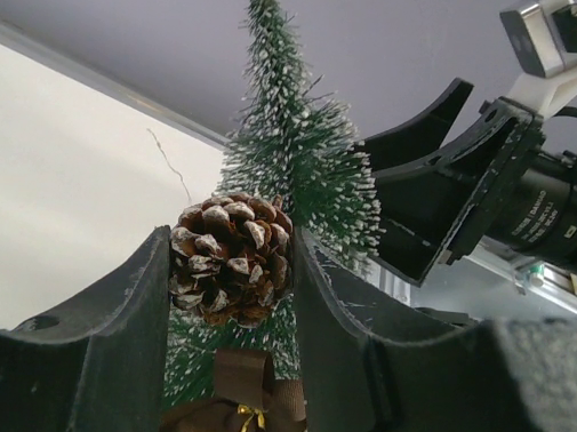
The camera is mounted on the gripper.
Query: Which has the larger distance to the camera, the frosted brown pinecone or the brown ribbon ornament?
Result: The brown ribbon ornament is the more distant one.
Query: Looking at the frosted brown pinecone, how wide is it?
Result: 3.4 centimeters, roughly.
Query: Between the brown ribbon ornament at x=223, y=420 and the frosted brown pinecone at x=231, y=271, how far is it?
Result: Roughly 10.0 centimeters in a straight line.
